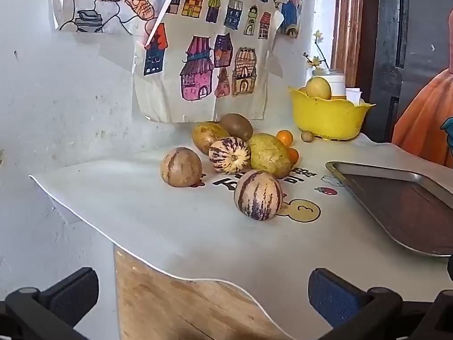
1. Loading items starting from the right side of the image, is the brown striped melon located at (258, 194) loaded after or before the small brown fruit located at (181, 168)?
before
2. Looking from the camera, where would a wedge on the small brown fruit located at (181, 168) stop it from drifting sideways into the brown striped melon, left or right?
right
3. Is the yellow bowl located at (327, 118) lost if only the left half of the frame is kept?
yes
